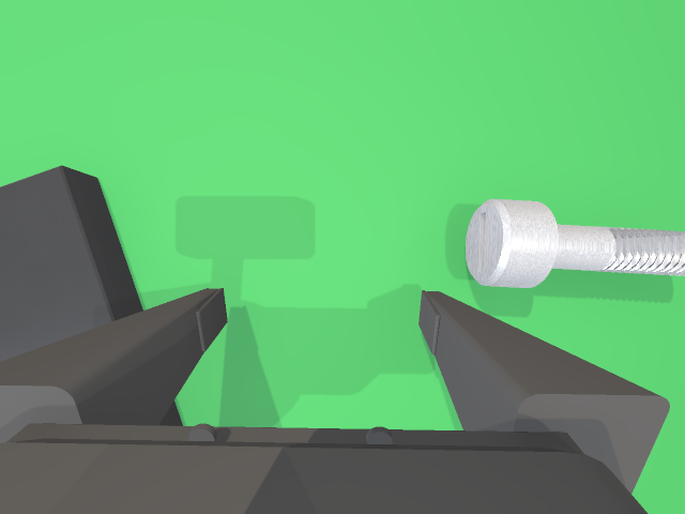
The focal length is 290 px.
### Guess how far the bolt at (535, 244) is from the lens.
Approximately 0.109 metres.

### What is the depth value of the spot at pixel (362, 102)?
Approximately 0.148 metres.

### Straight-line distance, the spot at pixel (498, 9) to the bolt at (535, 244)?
Approximately 0.129 metres.

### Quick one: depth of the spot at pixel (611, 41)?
Approximately 0.149 metres.

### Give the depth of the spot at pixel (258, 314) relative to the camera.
Approximately 0.146 metres.

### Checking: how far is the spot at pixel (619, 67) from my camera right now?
Approximately 0.148 metres.

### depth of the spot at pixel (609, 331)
Approximately 0.146 metres.

